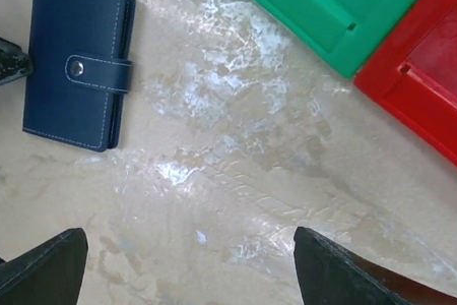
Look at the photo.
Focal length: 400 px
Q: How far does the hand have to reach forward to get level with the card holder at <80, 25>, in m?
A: roughly 0.167m
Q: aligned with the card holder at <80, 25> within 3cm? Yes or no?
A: no
